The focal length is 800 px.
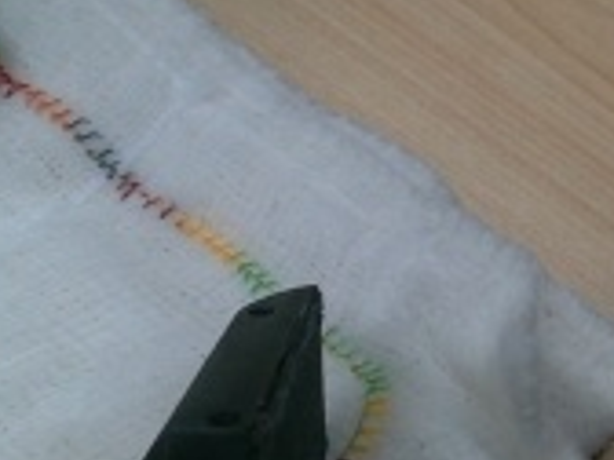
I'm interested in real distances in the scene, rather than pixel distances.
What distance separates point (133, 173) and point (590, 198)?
0.076 meters

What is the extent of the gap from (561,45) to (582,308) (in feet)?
0.226

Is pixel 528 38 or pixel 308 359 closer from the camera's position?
pixel 308 359

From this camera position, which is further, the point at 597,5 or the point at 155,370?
the point at 597,5

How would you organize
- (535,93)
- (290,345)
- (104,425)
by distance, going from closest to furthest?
(290,345) → (104,425) → (535,93)

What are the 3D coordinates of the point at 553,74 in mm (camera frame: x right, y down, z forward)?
(48, -30, 150)

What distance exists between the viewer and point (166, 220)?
122mm

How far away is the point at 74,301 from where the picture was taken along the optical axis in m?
0.114

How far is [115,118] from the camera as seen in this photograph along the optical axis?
13.2 cm

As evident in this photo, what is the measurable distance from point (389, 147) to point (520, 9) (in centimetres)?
5.5

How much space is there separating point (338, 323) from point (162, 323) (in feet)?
0.077

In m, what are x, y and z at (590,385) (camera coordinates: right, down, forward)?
(0.036, 0.020, 0.095)

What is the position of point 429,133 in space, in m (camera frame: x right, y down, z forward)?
(0.023, -0.018, 0.146)

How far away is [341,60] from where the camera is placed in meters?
0.157

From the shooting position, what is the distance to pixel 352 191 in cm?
12.0

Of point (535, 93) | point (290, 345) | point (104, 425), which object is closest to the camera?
point (290, 345)

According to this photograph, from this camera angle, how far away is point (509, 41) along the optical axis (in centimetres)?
15.5

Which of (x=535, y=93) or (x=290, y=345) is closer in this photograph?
(x=290, y=345)

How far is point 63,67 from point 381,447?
3.46 inches

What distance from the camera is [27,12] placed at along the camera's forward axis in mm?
154

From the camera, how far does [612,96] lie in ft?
0.479

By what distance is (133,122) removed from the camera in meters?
0.132

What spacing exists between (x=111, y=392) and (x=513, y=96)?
90mm
